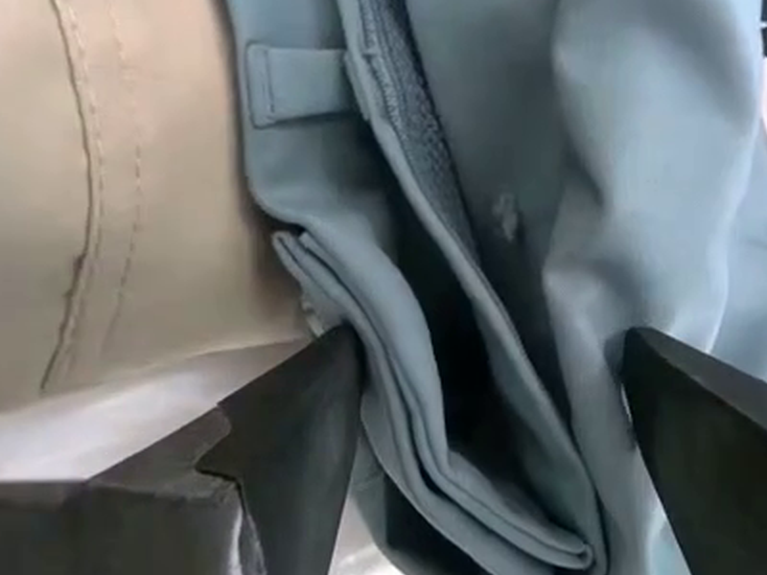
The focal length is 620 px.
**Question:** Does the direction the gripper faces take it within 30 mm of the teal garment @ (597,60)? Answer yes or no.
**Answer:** no

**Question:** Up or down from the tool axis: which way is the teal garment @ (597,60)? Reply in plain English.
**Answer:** To aim directly at the teal garment @ (597,60), the end effector must shift, in its own frame, up.

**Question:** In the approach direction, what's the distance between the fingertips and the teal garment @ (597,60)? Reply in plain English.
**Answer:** Projected onto the approach axis, the distance from the fingertips to the teal garment @ (597,60) comes to 0.016 m.

